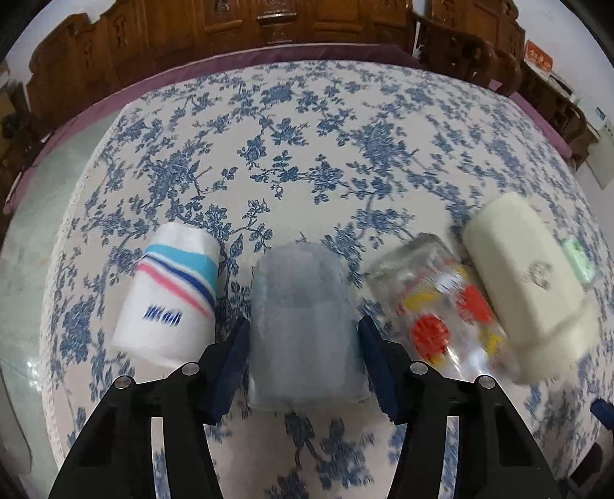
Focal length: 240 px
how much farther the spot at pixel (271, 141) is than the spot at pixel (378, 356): 164 mm
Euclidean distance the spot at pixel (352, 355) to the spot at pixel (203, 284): 89 mm
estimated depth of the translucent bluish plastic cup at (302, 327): 103 mm
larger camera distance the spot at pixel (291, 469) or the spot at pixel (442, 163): the spot at pixel (442, 163)
